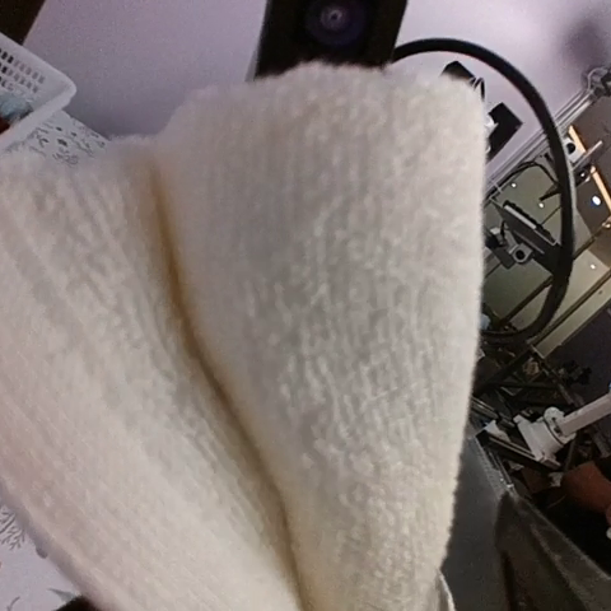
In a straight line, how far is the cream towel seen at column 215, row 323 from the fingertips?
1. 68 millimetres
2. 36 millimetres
1

